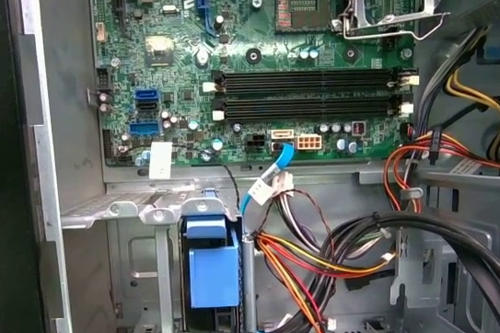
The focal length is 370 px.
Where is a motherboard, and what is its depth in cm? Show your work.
Position in the image: (227, 72)
Opposite edges: (97, 74), (413, 74)
Size in the image = 413 − 97 = 316 px
Physical size ≈ 23.4 cm
Depth = focal length × physical size / size in the image = 370 × 23.4 / 316 = 27.4 cm
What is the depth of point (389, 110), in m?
0.28
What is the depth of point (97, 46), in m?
0.27
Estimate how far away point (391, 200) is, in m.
0.28
